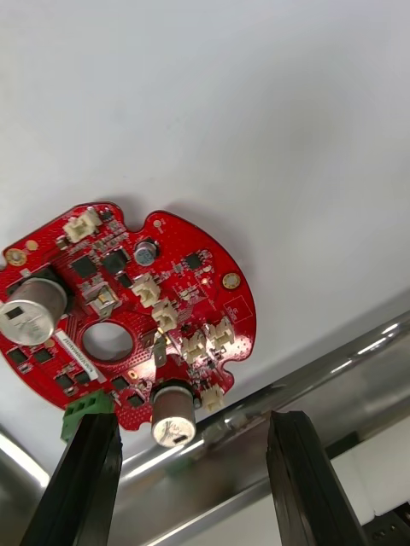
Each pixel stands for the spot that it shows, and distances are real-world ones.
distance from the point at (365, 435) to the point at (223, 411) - 5.9 cm
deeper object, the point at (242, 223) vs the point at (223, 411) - the point at (223, 411)
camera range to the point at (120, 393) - 13.0 cm
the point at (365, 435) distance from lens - 13.5 cm
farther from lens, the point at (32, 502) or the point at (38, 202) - the point at (32, 502)
